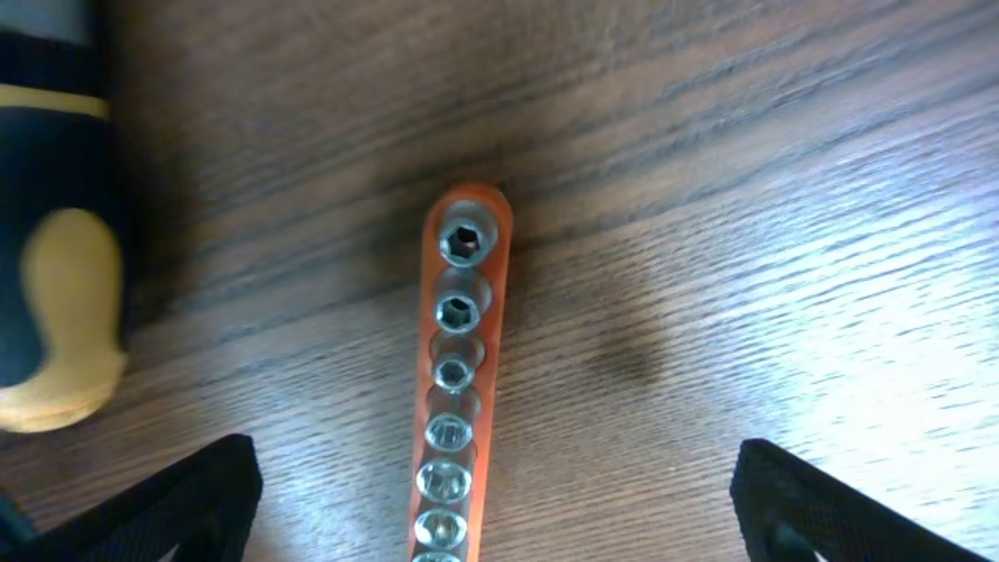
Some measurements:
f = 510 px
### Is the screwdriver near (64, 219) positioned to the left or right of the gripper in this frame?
left

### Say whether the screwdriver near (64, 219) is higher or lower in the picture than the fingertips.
higher

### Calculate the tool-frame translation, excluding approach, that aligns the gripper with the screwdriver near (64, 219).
left 3.0 inches, up 1.7 inches

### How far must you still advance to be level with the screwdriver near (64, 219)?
0.5 inches

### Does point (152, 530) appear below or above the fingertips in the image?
below

